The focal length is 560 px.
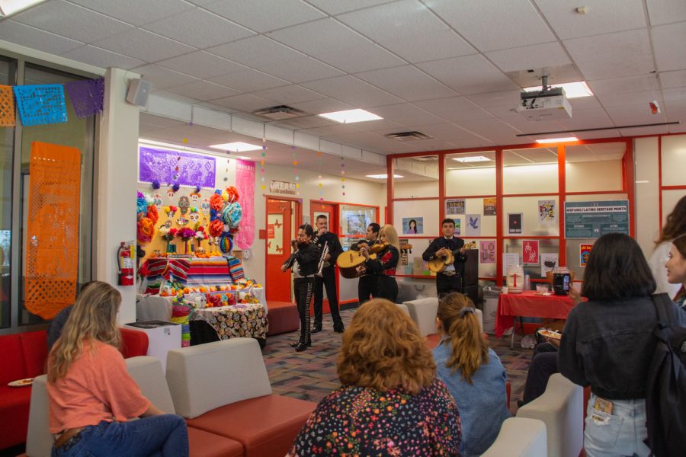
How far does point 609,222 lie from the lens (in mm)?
8148

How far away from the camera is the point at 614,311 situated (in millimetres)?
2076

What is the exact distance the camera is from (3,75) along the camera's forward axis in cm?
457

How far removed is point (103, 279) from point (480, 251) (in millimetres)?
5861

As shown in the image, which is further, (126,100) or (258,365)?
(126,100)

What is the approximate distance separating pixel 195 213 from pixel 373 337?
6785 mm

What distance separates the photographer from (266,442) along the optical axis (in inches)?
116

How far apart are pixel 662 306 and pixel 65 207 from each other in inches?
184

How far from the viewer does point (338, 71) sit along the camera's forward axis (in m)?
5.09

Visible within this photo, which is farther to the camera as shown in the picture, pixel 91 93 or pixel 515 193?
pixel 515 193

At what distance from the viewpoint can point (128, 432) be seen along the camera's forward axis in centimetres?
244

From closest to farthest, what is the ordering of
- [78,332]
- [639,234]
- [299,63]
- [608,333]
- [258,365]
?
[608,333]
[78,332]
[258,365]
[299,63]
[639,234]

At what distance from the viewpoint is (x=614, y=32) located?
4.11 m

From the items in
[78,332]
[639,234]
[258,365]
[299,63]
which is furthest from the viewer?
[639,234]

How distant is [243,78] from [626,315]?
4187 millimetres

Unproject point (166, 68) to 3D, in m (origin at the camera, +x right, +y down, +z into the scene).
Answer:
(-1.58, -1.44, 5.01)

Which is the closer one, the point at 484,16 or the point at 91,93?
the point at 484,16

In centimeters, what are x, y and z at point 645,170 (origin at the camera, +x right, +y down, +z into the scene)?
(431, -82, 796)

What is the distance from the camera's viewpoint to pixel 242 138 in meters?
7.29

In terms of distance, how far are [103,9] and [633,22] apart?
366 centimetres

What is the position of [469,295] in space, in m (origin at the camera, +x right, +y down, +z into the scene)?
(1.91, 1.00, 8.39)

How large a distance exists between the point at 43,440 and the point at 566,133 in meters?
7.35

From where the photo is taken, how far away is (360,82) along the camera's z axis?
215 inches
